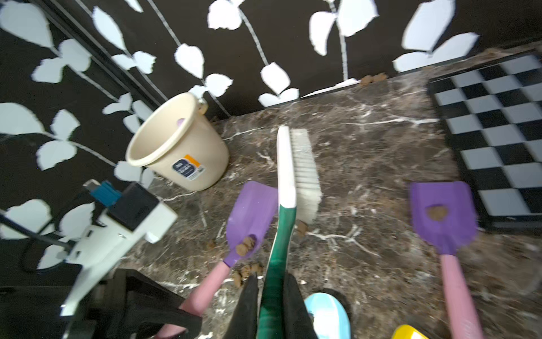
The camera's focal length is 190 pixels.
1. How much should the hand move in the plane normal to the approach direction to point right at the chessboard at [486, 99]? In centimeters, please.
35.1 cm to the right; 5.2 cm up
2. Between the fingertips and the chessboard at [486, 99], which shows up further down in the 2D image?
The fingertips
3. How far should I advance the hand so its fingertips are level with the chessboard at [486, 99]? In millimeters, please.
Roughly 266 mm
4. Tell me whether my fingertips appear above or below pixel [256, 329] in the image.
Above
